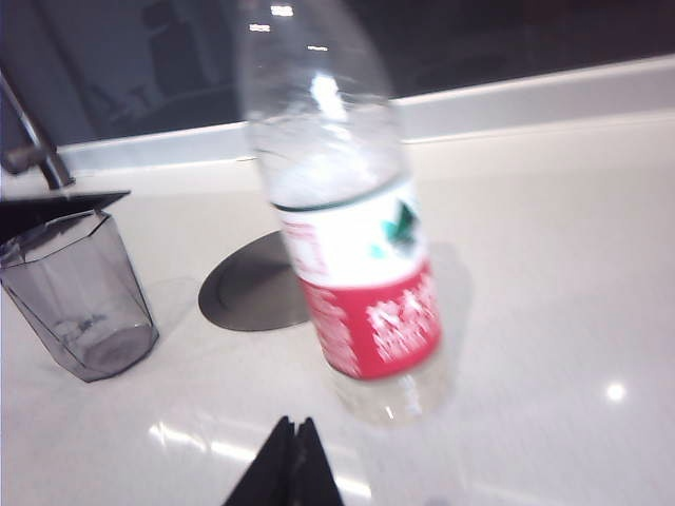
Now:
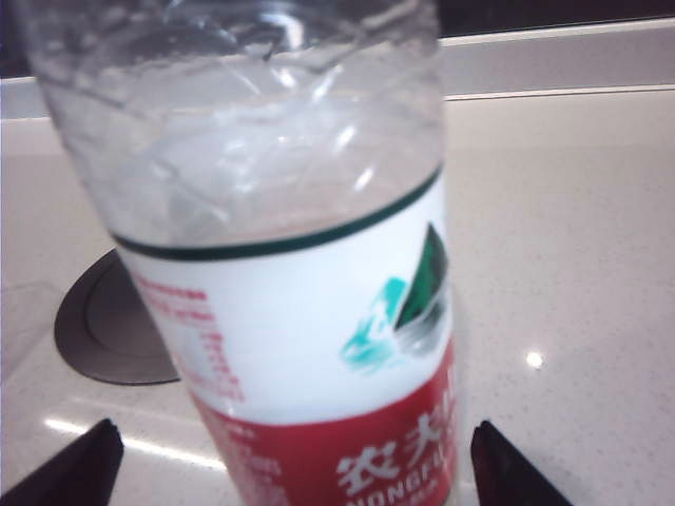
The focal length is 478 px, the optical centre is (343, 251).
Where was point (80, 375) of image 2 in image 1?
[219, 327]
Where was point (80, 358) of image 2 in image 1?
[218, 318]
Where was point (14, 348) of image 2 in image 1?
[174, 315]
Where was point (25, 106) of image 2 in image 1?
[153, 157]
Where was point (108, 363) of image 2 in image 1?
[236, 320]
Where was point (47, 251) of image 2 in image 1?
[186, 257]
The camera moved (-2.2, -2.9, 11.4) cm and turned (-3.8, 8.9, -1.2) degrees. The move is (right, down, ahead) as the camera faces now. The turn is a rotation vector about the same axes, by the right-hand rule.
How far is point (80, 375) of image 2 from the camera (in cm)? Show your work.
In image 1: (219, 327)
Lens distortion: small
Without the rotation = (219, 327) rotated by (3.8, -8.9, 1.2) degrees = (136, 294)
Disparity in y = 294 - 375 = -81 px
Pixels from centre = 294 - 251 = 43 px
Depth = (focal length * move down - pixels from centre * move ahead) / disparity = (478 * (-2.9) - 43 * 11.4) / (-81) = (-1386.2 - 490.2) / (-81) = -1876.4 / (-81) = 23.2 cm
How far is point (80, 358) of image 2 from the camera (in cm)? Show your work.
In image 1: (218, 318)
Lens distortion: small
Without the rotation = (218, 318) rotated by (3.8, -8.9, 1.2) degrees = (135, 285)
Disparity in y = 285 - 358 = -73 px
Pixels from centre = 285 - 251 = 34 px
Depth = (focal length * move down - pixels from centre * move ahead) / disparity = (478 * (-2.9) - 34 * 11.4) / (-73) = (-1386.2 - 387.6) / (-73) = -1773.8 / (-73) = 24.3 cm
